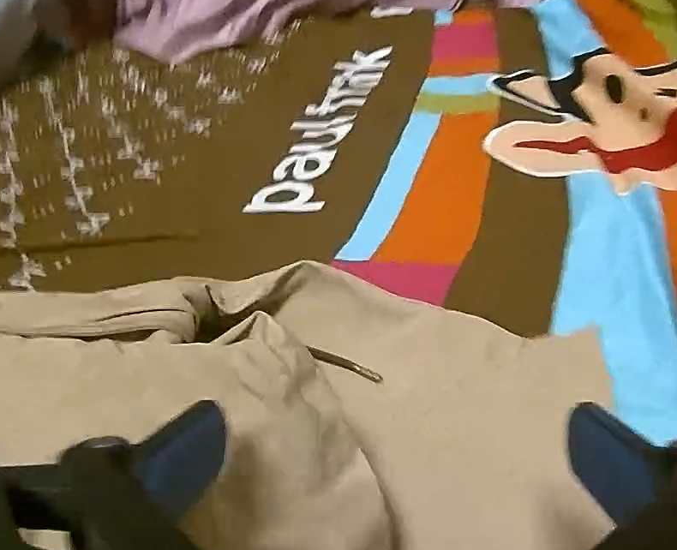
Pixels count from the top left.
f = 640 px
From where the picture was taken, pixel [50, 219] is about 55.9 centimetres away.
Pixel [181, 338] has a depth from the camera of 30.7 centimetres.
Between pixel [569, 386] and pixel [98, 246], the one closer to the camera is pixel [569, 386].
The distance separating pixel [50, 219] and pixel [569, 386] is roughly 47.9 centimetres.
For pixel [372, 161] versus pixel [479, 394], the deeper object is pixel [372, 161].
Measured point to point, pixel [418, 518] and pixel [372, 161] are 38.4 centimetres apart.
